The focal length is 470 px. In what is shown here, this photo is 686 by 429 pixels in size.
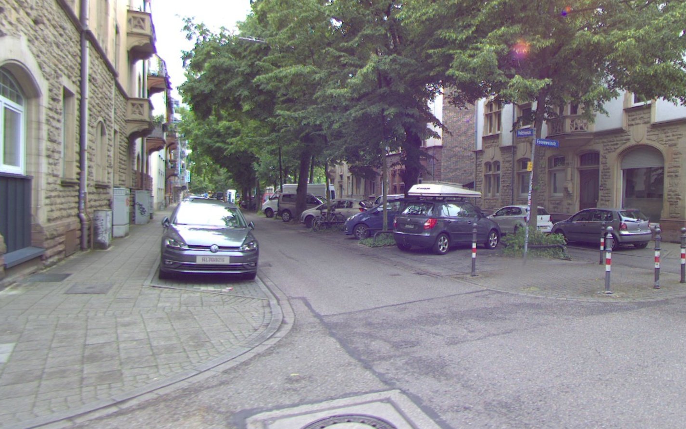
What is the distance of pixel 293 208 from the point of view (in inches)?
1099

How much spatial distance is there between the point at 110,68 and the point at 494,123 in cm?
2092

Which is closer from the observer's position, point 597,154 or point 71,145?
point 71,145

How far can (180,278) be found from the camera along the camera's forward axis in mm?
8946

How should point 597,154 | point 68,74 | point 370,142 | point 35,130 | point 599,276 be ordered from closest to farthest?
point 599,276, point 35,130, point 68,74, point 370,142, point 597,154

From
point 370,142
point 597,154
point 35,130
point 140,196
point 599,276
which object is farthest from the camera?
point 140,196

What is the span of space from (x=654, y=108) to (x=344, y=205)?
14.1 meters

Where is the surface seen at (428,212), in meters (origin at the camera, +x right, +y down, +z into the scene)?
(2.36, -0.04, 12.76)

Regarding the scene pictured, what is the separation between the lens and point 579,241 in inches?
669

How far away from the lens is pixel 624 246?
50.7 ft

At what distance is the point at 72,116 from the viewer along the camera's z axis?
40.7ft

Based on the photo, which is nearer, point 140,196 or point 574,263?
point 574,263

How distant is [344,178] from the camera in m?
57.7

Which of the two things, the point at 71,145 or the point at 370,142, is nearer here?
the point at 71,145

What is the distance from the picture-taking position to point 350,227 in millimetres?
17652

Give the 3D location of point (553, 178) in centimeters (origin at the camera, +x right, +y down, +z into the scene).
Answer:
(1104, -180, 2373)

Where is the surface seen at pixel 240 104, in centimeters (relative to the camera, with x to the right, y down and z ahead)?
(-543, -570, 2593)

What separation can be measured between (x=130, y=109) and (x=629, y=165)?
77.1 feet

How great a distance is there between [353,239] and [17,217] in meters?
9.28

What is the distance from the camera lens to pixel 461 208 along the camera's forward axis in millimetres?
13544

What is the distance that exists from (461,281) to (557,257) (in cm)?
415

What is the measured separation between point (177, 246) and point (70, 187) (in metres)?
5.27

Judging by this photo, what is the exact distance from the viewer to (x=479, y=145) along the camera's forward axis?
97.1 ft
